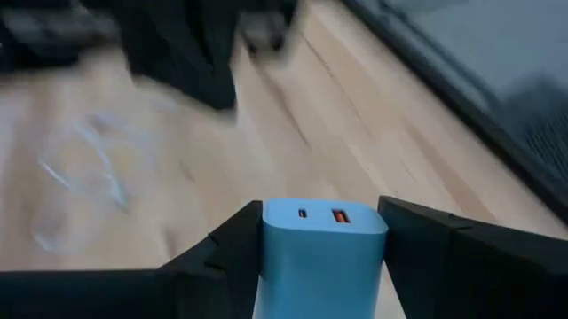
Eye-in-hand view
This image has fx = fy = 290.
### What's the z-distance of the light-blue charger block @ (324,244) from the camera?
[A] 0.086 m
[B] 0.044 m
[A] 0.086 m

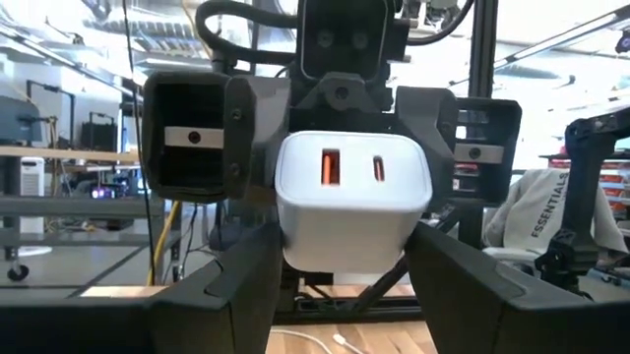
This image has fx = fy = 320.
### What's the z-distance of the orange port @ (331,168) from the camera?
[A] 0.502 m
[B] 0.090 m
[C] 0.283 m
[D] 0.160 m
[B] 0.090 m

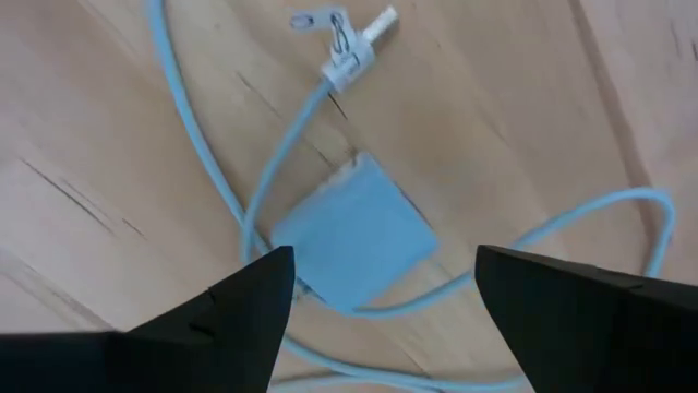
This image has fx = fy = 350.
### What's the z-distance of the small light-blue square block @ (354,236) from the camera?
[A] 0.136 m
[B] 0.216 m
[A] 0.136 m

